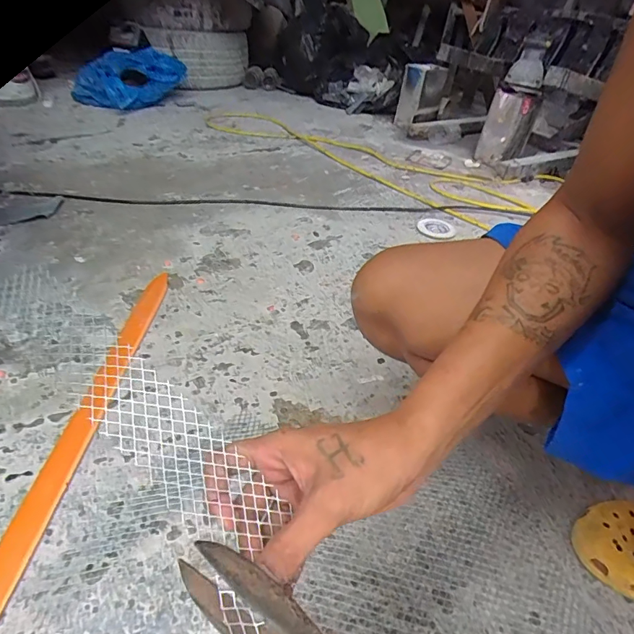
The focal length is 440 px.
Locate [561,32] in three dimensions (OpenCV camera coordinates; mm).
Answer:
(858, -1000, 1532)

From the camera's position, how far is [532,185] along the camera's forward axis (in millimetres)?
1396

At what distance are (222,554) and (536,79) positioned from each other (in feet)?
5.33

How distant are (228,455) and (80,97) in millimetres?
1582

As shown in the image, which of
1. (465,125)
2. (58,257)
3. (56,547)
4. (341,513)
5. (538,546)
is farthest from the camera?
(465,125)

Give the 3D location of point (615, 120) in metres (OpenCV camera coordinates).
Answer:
(0.185, -0.122, 0.270)

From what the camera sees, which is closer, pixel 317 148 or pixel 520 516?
pixel 520 516

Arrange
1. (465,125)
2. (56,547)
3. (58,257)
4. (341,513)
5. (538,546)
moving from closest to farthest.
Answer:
(341,513), (56,547), (538,546), (58,257), (465,125)

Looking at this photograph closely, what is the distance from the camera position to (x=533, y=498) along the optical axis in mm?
538

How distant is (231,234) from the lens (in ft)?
3.18

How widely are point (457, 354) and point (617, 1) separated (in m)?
2.21

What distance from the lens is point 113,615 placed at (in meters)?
0.41

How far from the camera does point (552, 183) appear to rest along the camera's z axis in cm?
141.0

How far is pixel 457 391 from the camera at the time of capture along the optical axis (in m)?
0.29

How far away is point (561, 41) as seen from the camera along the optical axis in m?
1.52

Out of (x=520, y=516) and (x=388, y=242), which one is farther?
(x=388, y=242)

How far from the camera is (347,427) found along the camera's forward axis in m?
0.28

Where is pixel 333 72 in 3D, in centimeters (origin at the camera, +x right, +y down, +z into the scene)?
(7.3, -109.5, 195.5)

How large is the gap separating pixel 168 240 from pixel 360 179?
2.091 feet

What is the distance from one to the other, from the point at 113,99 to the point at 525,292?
1513mm

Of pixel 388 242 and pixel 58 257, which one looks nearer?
pixel 58 257

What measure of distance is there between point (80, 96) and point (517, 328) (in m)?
1.62

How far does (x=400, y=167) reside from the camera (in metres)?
1.41
